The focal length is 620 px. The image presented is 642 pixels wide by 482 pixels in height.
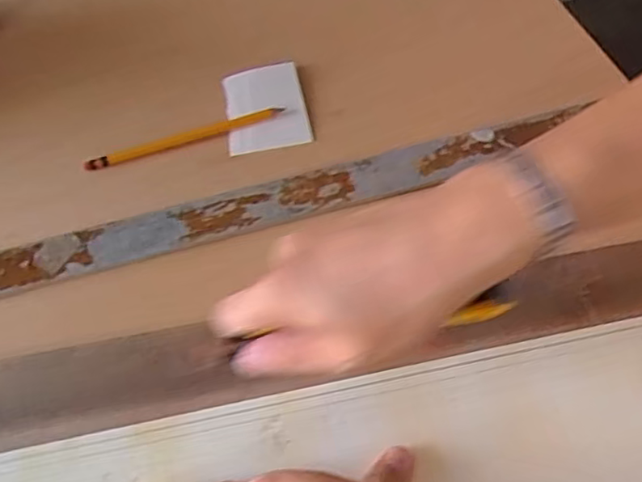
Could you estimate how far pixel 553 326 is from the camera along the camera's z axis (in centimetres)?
39.0

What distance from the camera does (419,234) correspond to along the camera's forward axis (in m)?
0.263

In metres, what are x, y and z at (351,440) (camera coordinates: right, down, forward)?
(0.017, 0.113, 0.350)

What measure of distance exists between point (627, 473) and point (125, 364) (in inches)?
11.76

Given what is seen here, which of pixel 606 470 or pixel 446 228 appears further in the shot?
pixel 606 470

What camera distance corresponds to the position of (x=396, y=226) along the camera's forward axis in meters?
0.270

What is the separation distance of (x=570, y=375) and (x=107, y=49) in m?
0.475

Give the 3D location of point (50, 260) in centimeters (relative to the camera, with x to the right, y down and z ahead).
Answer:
(-18.9, 1.3, 43.4)

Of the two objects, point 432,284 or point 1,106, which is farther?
point 1,106

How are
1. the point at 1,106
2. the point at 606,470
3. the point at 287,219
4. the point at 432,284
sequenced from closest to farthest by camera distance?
1. the point at 432,284
2. the point at 606,470
3. the point at 287,219
4. the point at 1,106

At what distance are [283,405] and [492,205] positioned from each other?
0.596 feet

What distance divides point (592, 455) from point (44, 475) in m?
0.307

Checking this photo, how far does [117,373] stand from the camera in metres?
0.387

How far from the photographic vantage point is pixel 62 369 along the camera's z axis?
390 mm

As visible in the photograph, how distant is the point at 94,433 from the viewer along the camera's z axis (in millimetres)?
363

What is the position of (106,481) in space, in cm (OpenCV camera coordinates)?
(-12.0, 13.5, 34.8)

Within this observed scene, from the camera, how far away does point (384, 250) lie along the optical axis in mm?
266

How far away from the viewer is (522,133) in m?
0.481

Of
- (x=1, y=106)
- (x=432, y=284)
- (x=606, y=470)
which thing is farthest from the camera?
(x=1, y=106)

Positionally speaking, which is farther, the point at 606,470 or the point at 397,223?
the point at 606,470

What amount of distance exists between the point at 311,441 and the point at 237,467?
4.4 centimetres

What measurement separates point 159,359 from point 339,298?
0.560 ft

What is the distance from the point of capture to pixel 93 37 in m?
0.580
